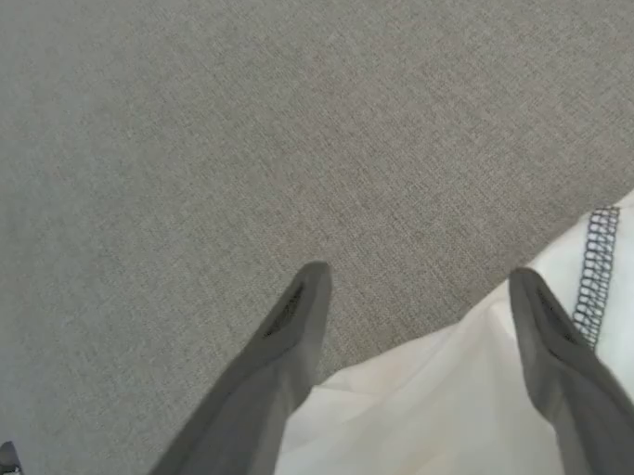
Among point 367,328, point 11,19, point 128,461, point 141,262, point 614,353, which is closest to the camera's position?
point 614,353

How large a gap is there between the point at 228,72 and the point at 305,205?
84 mm

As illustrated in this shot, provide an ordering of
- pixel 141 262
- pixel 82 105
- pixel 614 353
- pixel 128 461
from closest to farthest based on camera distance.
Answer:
pixel 614 353
pixel 128 461
pixel 141 262
pixel 82 105

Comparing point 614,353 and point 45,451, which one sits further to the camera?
point 45,451

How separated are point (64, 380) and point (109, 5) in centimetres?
20.2

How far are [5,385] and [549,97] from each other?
0.256 meters

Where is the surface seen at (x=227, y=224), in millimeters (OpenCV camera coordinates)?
(-35, -5, 195)

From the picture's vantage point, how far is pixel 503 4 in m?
0.188

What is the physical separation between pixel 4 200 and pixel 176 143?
99mm

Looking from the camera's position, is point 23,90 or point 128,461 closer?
point 128,461

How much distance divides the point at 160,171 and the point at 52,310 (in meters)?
0.075

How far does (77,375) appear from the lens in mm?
202

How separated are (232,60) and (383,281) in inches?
5.26

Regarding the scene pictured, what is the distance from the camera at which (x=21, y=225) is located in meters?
0.242

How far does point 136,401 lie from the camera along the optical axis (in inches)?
7.37

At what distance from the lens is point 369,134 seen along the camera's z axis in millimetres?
185

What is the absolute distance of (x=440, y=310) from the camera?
15.3 cm

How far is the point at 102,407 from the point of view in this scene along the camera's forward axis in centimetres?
19.3

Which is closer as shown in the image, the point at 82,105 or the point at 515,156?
the point at 515,156

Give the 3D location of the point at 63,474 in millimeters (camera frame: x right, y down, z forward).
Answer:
(-96, 91, 192)

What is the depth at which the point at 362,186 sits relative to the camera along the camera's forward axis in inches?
7.02

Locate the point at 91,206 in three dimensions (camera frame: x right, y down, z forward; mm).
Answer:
(-100, -14, 227)

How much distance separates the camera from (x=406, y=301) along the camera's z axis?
6.21 inches
